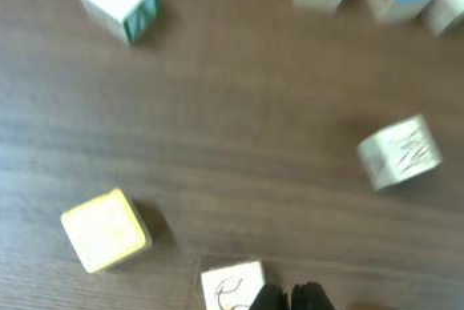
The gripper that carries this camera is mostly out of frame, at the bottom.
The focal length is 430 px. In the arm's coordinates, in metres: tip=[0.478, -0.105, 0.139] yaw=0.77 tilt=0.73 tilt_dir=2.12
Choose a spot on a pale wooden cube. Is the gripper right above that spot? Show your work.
Pale wooden cube: pixel (233, 284)
Going straight down, the gripper lands at: (242, 282)
Error right in the picture: about -0.005 m
Error up in the picture: about -0.001 m
Picture right, in the arm's axes = (cos(yaw), sin(yaw)) = (cos(0.77), sin(0.77)) = (0.718, 0.696)
Picture up, in the arm's axes = (-sin(yaw), cos(yaw)) = (-0.696, 0.718)
Move = error right * picture right + error up * picture up = -0.005 * (0.718, 0.696) + (-0.001) * (-0.696, 0.718) = (-0.003, -0.004) m
Target = tip + move = (0.478, -0.105) + (-0.003, -0.004) = (0.475, -0.109) m
Distance to move = sqrt((-0.003)^2 + (-0.004)^2) = 0.005 m
Lined up (within 0.02 m)? 0.005 < 0.02, so yes
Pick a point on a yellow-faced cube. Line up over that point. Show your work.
Yellow-faced cube: pixel (105, 230)
Going straight down, the gripper lands at: (242, 282)
Error right in the picture: about -0.066 m
Error up in the picture: about 0.022 m
Picture right, in the arm's axes = (cos(yaw), sin(yaw)) = (cos(0.77), sin(0.77)) = (0.718, 0.696)
Picture up, in the arm's axes = (-sin(yaw), cos(yaw)) = (-0.696, 0.718)
Move = error right * picture right + error up * picture up = -0.066 * (0.718, 0.696) + 0.022 * (-0.696, 0.718) = (-0.063, -0.030) m
Target = tip + move = (0.478, -0.105) + (-0.063, -0.030) = (0.415, -0.135) m
Distance to move = sqrt((-0.063)^2 + (-0.030)^2) = 0.070 m
Lined up before the move (within 0.02 m)? 0.070 >= 0.02, so no
